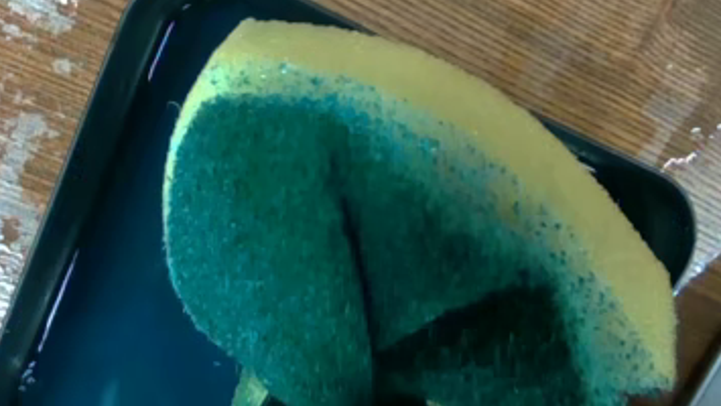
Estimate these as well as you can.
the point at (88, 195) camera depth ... 214 mm
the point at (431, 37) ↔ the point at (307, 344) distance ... 166 mm
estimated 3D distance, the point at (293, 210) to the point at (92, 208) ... 168 mm
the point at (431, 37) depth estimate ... 223 mm
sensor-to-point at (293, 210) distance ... 74 mm
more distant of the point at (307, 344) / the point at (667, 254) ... The point at (667, 254)
